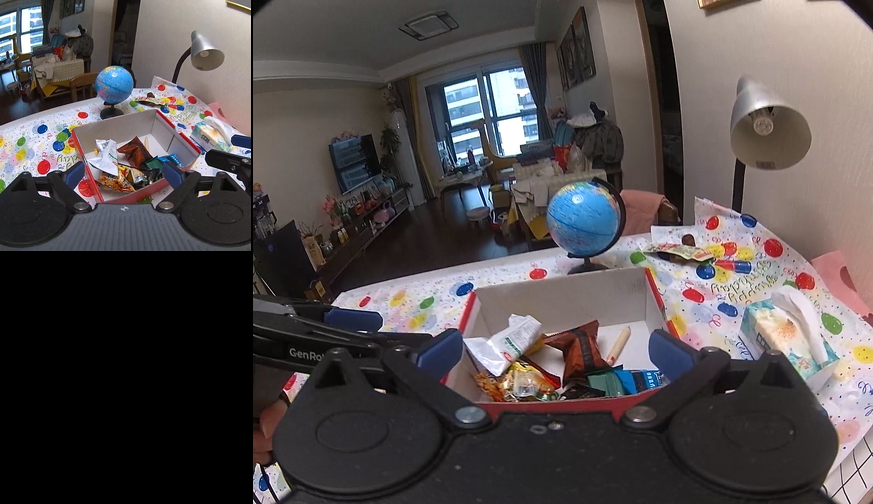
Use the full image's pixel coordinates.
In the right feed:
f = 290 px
Estimate the depth separation of the point at [393, 177] relative to the point at [321, 260].
A. 85 centimetres
B. 39 centimetres
C. 186 centimetres
C

How far apart, point to point, are the tissue pack located at [784, 337] and the point at [494, 195]?
A. 199 centimetres
B. 329 centimetres
B

How much extra distance from the camera does the point at [420, 245] have compared with the point at [440, 350]?
A. 421 centimetres
B. 279 centimetres
B

If you measured from the camera, would the point at [494, 195] or the tissue pack located at [784, 337] be closer?
A. the point at [494, 195]
B. the tissue pack located at [784, 337]
B

Which is nearer to the camera, would you say: the point at [385, 215] or the point at [573, 313]?
A. the point at [573, 313]
B. the point at [385, 215]
A

